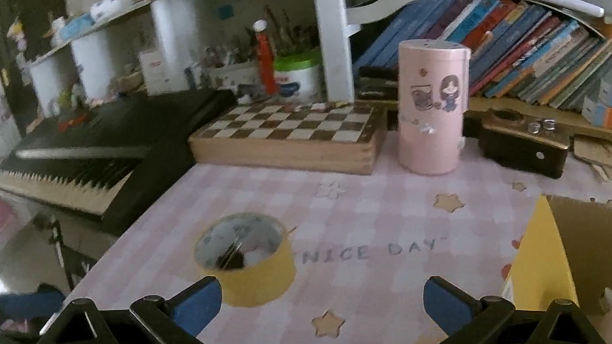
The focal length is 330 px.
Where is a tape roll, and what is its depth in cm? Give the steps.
Pixel: (261, 236)
Endpoints: (201, 270), (291, 249)
Size in pixels = sqrt((291 - 201)^2 + (270 - 249)^2) = 92 px
Physical size: about 8.1 cm
Distance = focal length * physical size / size in pixels = 330 * 8.1 / 92 = 29.1 cm
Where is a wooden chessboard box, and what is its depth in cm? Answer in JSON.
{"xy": [343, 139], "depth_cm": 41.3}
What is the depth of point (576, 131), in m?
0.43
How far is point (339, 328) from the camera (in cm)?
24.8
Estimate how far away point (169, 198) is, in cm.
43.5
